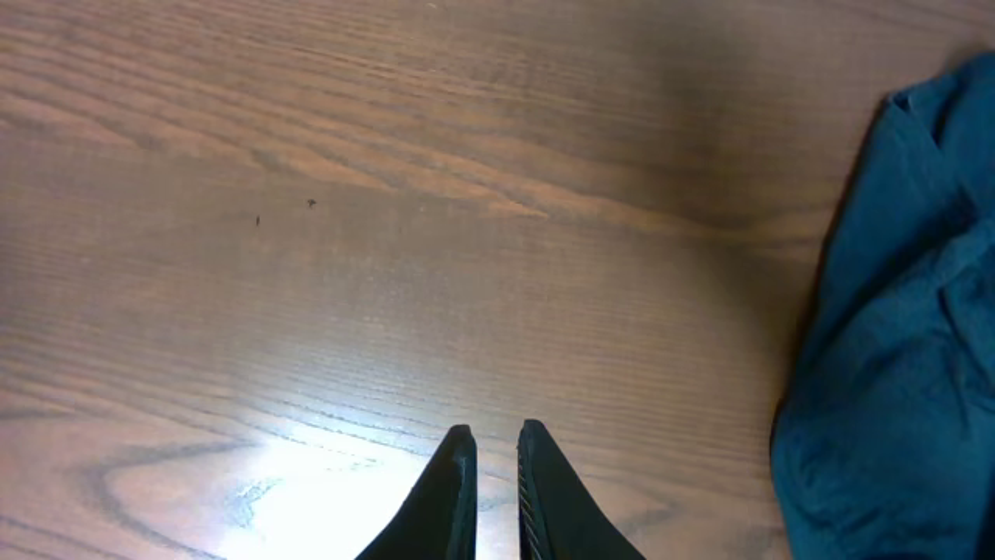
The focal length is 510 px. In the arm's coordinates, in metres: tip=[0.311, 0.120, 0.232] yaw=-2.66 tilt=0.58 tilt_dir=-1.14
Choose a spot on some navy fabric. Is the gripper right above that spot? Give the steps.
Navy fabric: at (882, 448)
Spot straight below the gripper: (482, 385)
Error right in the image ≈ 0.257 m
Error up in the image ≈ -0.039 m
Image right, in the arm's axes = (cos(yaw), sin(yaw)) = (cos(-2.66), sin(-2.66)) = (-0.886, -0.463)
Image up, in the arm's axes = (-sin(yaw), cos(yaw)) = (0.463, -0.886)
Move = error right * image right + error up * image up = 0.257 * (-0.886, -0.463) + (-0.039) * (0.463, -0.886) = (-0.246, -0.084) m
Target = tip + move = (0.311, 0.120) + (-0.246, -0.084) = (0.065, 0.036) m
Distance to move = sqrt((-0.246)^2 + (-0.084)^2) = 0.260 m
Lined up (within 0.02 m)? 0.260 >= 0.02, so no
